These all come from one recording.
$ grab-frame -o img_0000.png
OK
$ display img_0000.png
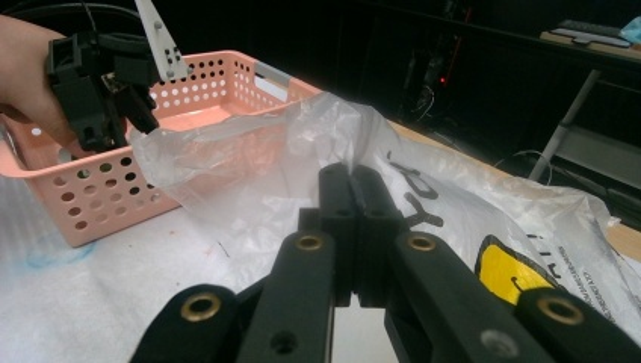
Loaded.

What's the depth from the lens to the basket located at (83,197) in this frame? The picture puts the basket located at (83,197) at a depth of 10.1in.
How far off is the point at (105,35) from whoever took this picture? The camera is separated from the point at (105,35) by 10.0in.
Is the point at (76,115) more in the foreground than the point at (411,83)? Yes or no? yes
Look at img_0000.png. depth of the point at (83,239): The point at (83,239) has a depth from the camera of 10.8in.
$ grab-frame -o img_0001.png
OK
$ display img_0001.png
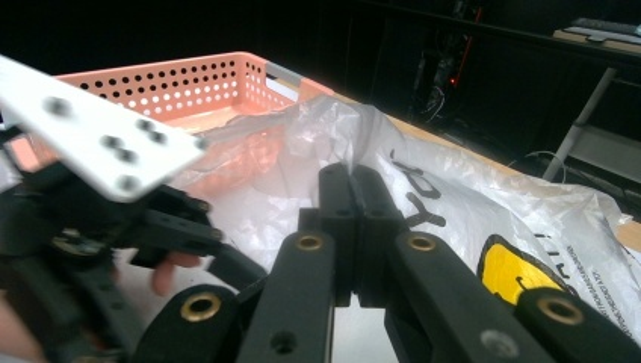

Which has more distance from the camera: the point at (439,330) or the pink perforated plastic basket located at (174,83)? As for the pink perforated plastic basket located at (174,83) and the point at (439,330), the farther away is the pink perforated plastic basket located at (174,83).
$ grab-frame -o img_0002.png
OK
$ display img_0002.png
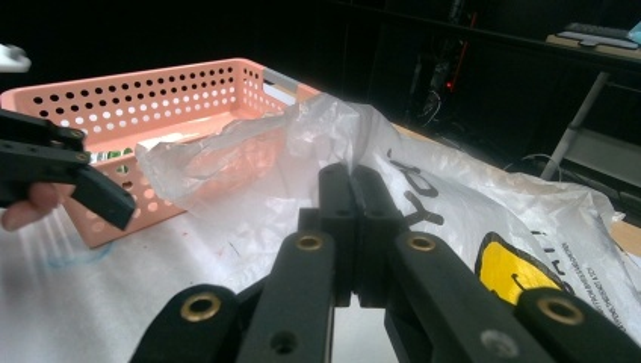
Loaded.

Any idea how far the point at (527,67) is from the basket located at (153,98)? As the crow flies, the point at (527,67) to the basket located at (153,98) is 64.6in.
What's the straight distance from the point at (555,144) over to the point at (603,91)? The real-world distance between the point at (555,144) and the point at (603,91) is approximately 10.2in.
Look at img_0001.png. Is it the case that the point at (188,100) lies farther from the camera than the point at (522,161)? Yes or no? no
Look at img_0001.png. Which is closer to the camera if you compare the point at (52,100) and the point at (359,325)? Between the point at (52,100) and the point at (359,325), the one more in the foreground is the point at (52,100).
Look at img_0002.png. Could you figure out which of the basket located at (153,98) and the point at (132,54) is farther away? Comparing the basket located at (153,98) with the point at (132,54), the object at greater depth is the point at (132,54).
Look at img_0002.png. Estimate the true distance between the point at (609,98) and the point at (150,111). Taking depth into account, the point at (609,98) and the point at (150,111) are 62.0in apart.
